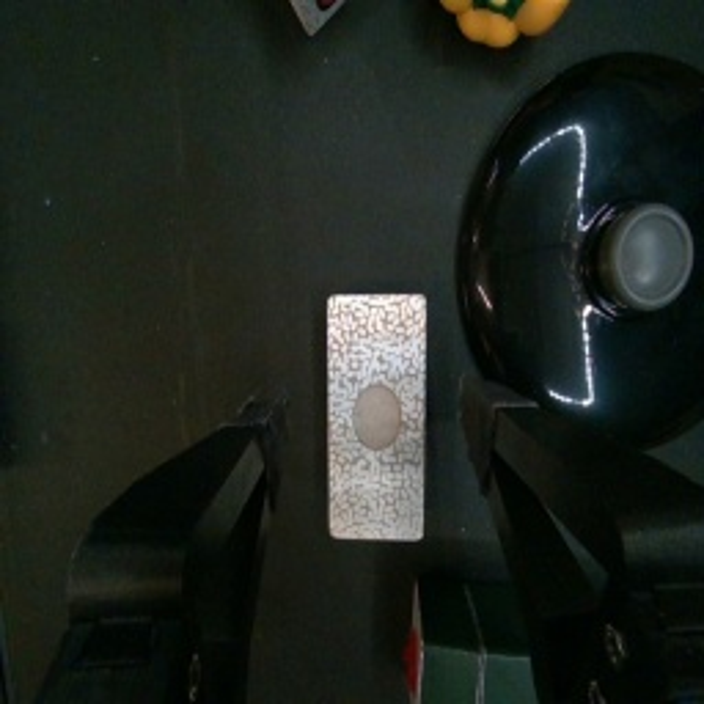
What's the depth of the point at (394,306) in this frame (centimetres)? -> approx. 16.5 centimetres
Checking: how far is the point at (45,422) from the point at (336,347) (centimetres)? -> approx. 14.3 centimetres
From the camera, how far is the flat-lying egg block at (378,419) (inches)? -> approx. 6.6 inches
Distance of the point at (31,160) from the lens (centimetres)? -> approx. 19.4 centimetres
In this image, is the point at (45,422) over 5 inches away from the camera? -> yes
